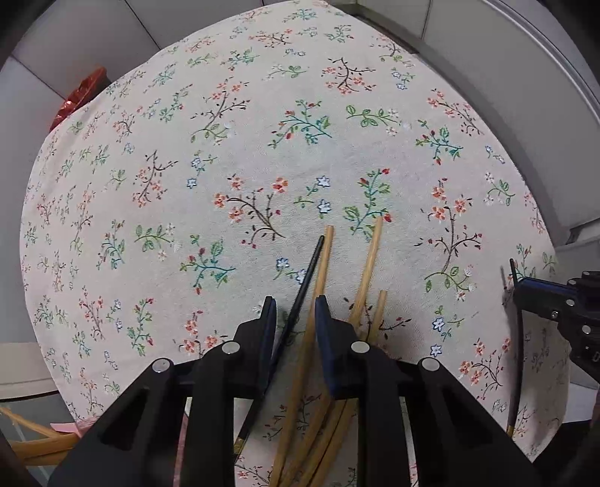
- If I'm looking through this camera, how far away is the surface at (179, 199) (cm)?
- 15.9 centimetres
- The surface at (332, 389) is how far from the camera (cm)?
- 6.9 centimetres
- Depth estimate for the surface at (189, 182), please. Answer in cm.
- 16.1 centimetres
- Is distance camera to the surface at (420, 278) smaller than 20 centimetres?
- yes
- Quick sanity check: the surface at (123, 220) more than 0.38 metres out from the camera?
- no
